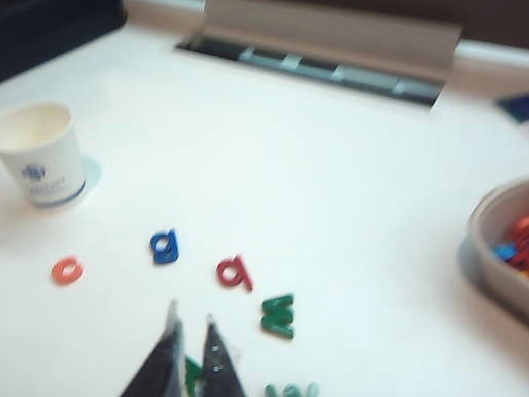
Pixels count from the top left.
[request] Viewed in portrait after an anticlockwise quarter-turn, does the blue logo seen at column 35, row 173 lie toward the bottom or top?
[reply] bottom
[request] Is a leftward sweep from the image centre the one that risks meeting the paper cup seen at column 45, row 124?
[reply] yes
